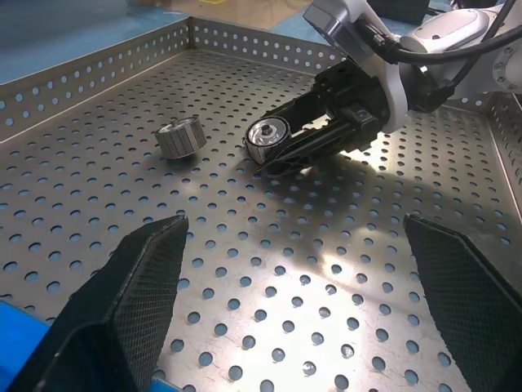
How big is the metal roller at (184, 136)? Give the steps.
Real span ≈ 3.4 cm
Edge pixels: (160, 147), (202, 128)
Span in the image = √((202 - 160)² + (147 - 128)²) = 46 px
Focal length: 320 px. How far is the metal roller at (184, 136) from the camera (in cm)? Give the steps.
Distance = focal length × real span / span in the image = 320 × 3.4 / 46 = 23.7 cm
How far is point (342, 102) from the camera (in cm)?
22.9
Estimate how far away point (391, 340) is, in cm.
15.5
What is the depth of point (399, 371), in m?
0.144
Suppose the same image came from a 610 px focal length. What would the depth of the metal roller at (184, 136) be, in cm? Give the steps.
Distance = focal length × real span / span in the image = 610 × 3.4 / 46 = 45.1 cm
